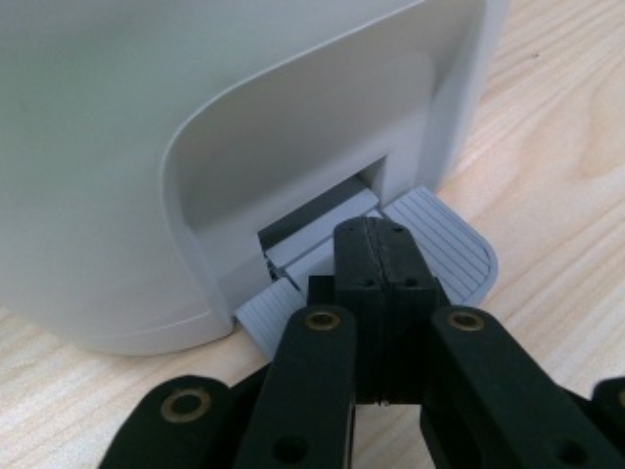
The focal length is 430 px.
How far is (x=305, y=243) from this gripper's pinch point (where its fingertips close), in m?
0.019

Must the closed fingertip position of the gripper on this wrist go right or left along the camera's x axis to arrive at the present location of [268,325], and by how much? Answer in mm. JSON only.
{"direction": "left", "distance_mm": 25}

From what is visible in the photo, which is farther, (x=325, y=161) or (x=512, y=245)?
(x=512, y=245)

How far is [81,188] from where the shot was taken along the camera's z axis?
63 mm

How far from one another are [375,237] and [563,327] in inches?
2.48

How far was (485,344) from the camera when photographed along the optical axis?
61 mm

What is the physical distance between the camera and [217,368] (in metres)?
0.115

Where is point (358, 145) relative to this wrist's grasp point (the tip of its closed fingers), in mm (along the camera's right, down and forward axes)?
(-4, -28, -17)

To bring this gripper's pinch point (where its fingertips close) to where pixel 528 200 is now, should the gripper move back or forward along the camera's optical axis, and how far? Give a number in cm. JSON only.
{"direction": "forward", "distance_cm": 2.6}

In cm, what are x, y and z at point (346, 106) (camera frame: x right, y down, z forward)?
(0.7, -2.4, 8.1)

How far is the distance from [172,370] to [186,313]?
0.027m

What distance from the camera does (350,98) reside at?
8.0 cm

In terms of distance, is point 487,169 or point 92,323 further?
point 487,169

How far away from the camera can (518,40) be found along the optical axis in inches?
7.69

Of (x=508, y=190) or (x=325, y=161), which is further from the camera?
(x=508, y=190)

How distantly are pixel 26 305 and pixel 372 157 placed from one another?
0.081m

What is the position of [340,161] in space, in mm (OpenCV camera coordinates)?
(7, -17, 96)

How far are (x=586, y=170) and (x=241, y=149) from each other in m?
0.131

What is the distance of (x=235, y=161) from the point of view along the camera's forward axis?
0.073m

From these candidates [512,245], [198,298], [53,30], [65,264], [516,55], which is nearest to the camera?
[53,30]

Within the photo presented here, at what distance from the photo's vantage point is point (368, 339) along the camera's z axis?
0.076 metres

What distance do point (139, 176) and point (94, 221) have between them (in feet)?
0.038

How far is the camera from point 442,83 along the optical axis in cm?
9.8

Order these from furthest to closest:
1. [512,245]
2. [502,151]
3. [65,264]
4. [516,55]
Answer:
[516,55] > [502,151] > [512,245] > [65,264]

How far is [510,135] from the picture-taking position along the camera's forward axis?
157 millimetres

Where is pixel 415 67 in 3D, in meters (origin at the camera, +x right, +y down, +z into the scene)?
(0.021, -0.034, 0.086)

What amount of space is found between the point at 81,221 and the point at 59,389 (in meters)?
0.072
